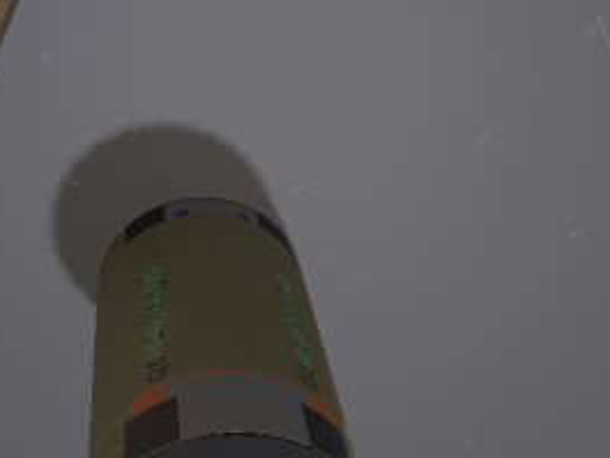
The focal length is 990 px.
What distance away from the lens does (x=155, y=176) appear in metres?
0.301

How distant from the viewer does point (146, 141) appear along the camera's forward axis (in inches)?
11.62

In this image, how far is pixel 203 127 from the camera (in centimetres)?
29.6

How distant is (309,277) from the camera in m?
0.326

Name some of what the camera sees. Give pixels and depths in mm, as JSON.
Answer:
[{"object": "can", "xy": [217, 433], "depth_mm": 203}]

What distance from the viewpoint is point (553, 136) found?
1.036 feet

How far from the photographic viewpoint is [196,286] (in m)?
0.255

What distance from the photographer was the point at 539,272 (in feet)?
1.111
